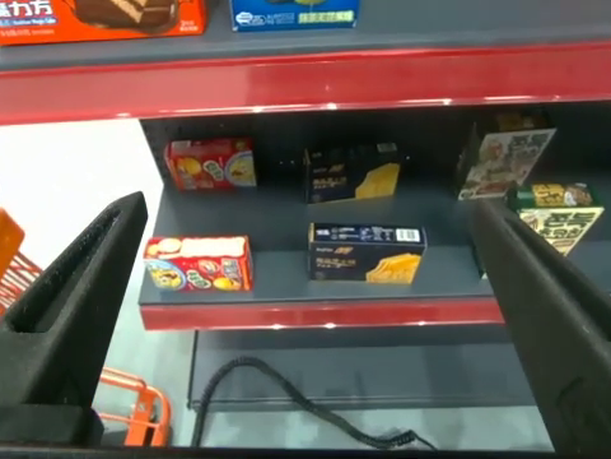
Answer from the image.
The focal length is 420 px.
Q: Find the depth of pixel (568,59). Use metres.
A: 0.315 m.
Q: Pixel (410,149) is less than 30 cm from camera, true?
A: No.
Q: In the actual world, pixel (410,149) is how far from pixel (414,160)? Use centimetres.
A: 2.6 cm.
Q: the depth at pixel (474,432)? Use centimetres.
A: 93.5 cm.
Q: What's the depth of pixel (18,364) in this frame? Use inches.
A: 2.7 in.
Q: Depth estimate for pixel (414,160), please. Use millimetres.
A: 764 mm.
